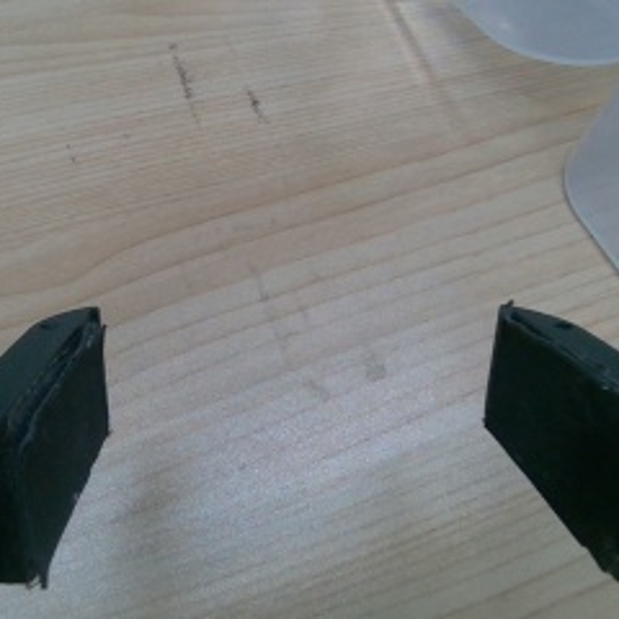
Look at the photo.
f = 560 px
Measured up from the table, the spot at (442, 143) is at 0 cm.
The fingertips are 3 cm off the table.
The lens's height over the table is 14 cm.
